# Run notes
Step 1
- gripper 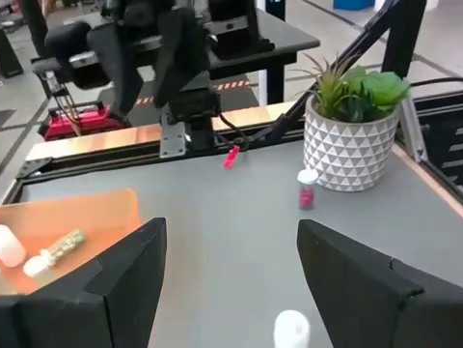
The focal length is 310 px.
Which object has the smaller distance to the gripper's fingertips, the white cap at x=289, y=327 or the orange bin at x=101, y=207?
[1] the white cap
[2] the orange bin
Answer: [1] the white cap
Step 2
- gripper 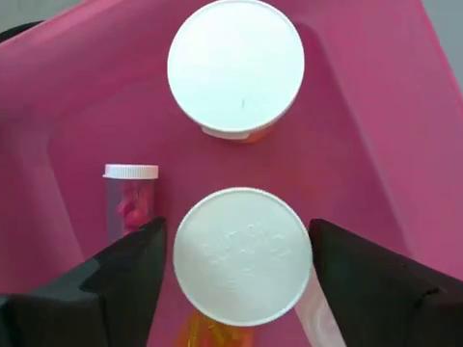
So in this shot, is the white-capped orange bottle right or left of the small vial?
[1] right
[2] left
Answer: [1] right
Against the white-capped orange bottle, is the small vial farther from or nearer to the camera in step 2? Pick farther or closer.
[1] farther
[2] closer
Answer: [1] farther
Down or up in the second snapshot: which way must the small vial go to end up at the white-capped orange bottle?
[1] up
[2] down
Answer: [2] down
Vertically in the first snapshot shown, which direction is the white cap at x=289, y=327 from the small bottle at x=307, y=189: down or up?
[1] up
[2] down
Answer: [2] down
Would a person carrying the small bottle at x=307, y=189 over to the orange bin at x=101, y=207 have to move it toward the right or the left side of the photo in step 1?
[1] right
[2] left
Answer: [2] left
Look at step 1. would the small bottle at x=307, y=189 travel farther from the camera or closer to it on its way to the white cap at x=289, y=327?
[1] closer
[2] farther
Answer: [1] closer
